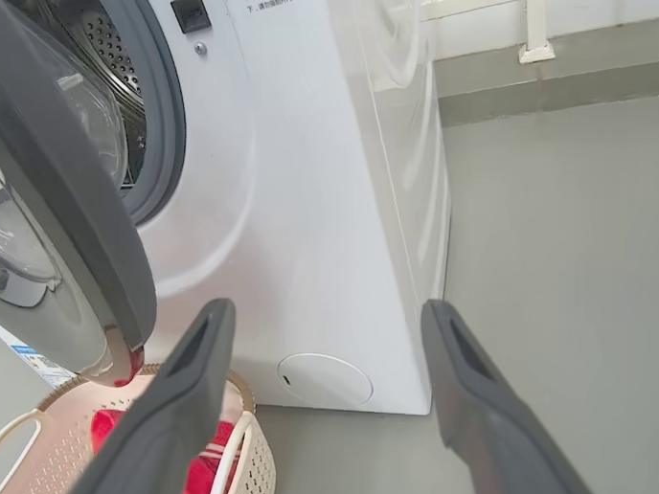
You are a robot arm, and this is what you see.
<question>Determine the distance from the spot at (334, 451) to the grey gasket located at (170, 132). Answer in inches.</question>
<answer>14.4 inches</answer>
<question>Is the spot at (599, 19) farther from the camera than the grey gasket located at (170, 132), or is it the other way around?</question>
<answer>the spot at (599, 19)</answer>
<question>Quick check: how far is the spot at (310, 487) from the spot at (244, 390) in inches?</question>
<answer>5.1 inches</answer>
<question>Work out how far the spot at (334, 451) is from the camera's viewpoint. Answer in inches.</question>
<answer>20.1 inches</answer>
